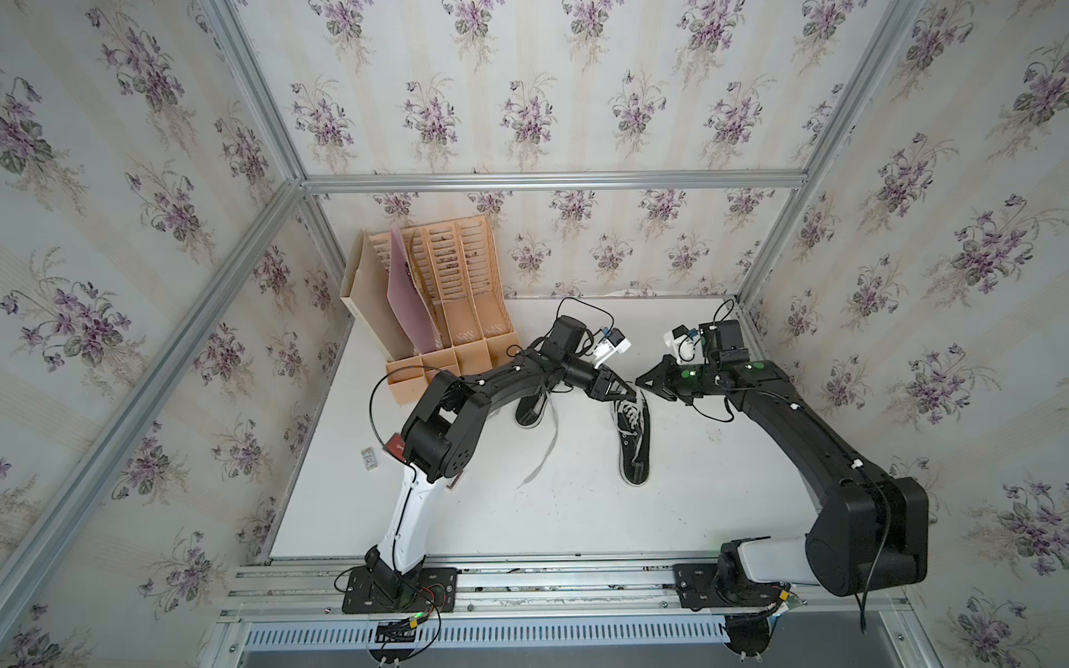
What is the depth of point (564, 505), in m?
0.852
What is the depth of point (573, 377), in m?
0.819
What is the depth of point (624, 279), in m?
1.232
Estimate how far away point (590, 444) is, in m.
0.933
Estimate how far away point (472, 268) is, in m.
1.165
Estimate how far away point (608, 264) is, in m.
1.195
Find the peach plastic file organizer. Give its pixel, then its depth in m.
(455, 262), 1.115 m
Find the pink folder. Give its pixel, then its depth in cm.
(414, 313), 100.9 cm
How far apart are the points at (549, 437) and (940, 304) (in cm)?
76.2
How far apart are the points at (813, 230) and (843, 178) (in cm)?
13.0
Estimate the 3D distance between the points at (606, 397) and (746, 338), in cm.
59.6
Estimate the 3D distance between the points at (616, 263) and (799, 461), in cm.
78.8
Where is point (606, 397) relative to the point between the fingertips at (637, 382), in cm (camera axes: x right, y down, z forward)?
-6.8, 2.8, -2.1
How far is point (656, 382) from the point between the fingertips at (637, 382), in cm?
9.7
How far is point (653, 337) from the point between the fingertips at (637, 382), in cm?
9.9
